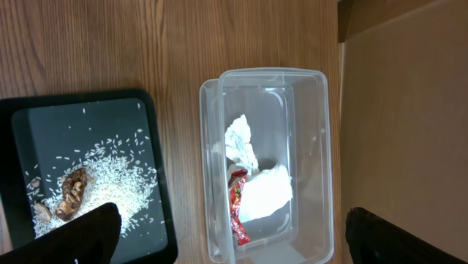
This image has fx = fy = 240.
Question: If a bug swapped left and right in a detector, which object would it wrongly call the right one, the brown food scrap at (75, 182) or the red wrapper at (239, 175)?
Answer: the brown food scrap

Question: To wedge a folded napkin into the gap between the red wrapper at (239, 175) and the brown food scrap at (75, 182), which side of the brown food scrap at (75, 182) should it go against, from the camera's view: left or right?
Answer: right

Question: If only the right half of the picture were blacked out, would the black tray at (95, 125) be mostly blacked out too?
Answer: no

